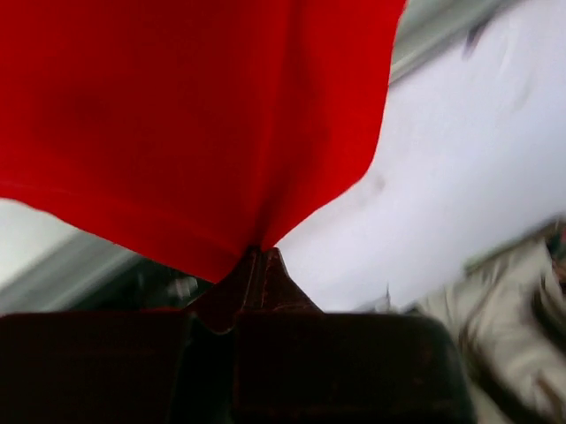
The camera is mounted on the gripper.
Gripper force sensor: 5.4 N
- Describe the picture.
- A dark gripper holds a piece of red cloth above a blurry pale surface, with some beige material at the lower right.
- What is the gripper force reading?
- 5.4 N
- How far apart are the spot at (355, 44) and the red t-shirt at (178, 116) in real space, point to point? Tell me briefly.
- 2.7 in or so.
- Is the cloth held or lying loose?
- The cloth is pinched at the gripper's tips.
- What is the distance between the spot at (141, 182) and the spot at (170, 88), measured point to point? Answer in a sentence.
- My estimate is 1.6 in.
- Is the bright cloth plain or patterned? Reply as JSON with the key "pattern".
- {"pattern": "plain"}
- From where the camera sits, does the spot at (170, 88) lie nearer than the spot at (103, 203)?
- Yes.
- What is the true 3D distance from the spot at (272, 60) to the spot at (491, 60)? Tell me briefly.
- Approximately 4.6 in.
